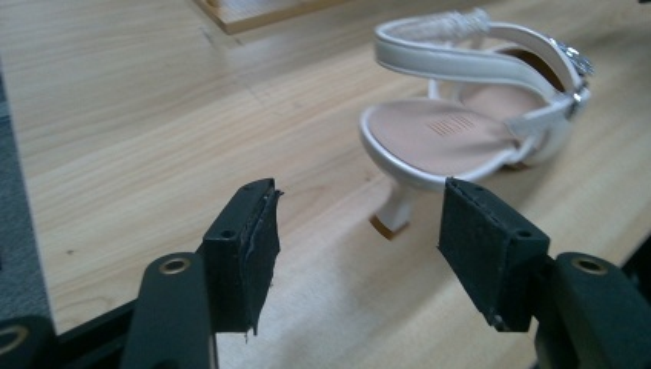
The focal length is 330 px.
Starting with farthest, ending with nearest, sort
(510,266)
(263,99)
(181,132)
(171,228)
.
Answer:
(263,99), (181,132), (171,228), (510,266)

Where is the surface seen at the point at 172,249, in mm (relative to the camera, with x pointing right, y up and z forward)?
(-78, -33, 169)

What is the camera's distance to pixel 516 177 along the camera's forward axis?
0.688 feet

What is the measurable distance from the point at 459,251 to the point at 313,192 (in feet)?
0.377

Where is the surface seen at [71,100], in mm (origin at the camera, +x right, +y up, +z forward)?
(-182, 60, 236)

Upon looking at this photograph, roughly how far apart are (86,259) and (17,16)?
0.941 ft

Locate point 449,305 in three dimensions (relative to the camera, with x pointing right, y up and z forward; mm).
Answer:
(58, -57, 157)

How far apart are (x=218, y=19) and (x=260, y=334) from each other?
27.6 cm

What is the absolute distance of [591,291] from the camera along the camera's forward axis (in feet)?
0.186

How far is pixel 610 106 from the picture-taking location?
0.851 ft

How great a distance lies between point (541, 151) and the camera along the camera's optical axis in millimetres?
194

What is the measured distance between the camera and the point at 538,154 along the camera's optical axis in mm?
195

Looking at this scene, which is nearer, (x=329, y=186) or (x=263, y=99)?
(x=329, y=186)

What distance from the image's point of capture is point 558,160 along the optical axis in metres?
0.220

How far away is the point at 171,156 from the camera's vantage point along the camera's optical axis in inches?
8.17

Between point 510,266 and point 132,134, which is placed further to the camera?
point 132,134

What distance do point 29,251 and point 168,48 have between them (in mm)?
858

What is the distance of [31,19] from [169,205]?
0.269 meters

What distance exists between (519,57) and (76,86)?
0.314 metres

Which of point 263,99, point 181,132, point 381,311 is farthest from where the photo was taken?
point 263,99

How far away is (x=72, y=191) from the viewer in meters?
0.189

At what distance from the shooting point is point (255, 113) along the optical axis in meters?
0.236

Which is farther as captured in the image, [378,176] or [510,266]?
[378,176]
